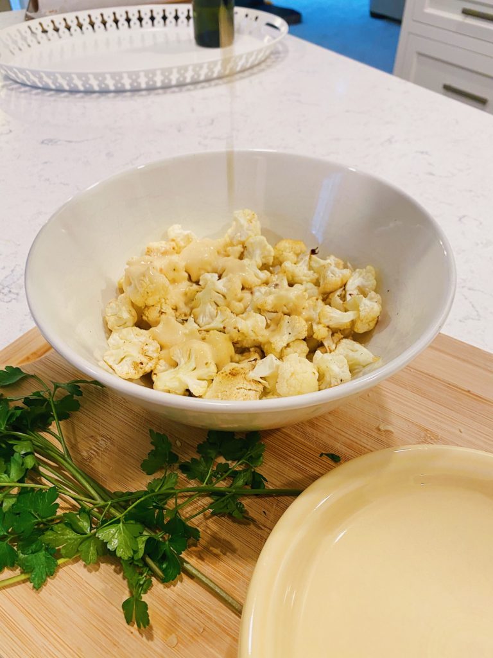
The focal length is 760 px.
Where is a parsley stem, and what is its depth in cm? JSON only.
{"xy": [199, 577], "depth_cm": 39.2}
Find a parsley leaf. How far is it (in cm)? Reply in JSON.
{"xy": [137, 593], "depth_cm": 37.7}
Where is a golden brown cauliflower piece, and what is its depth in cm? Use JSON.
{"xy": [235, 383], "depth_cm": 41.9}
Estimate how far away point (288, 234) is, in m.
0.55
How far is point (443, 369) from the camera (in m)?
0.50
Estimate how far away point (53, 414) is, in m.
0.45
